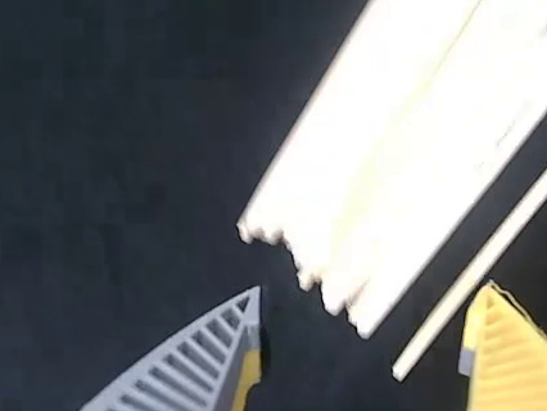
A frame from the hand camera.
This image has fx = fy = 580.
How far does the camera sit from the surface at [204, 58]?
9.0 inches
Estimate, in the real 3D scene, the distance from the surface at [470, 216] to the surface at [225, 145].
3.7 inches
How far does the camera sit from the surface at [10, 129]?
9.1 inches
